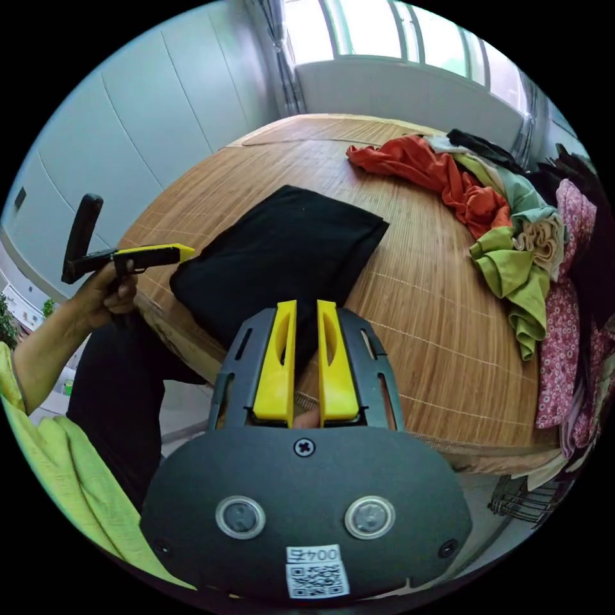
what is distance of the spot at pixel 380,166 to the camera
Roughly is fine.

19 inches

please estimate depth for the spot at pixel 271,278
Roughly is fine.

13 inches

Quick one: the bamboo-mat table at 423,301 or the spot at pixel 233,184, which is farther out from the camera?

the spot at pixel 233,184

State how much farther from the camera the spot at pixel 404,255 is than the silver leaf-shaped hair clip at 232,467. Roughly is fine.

not found

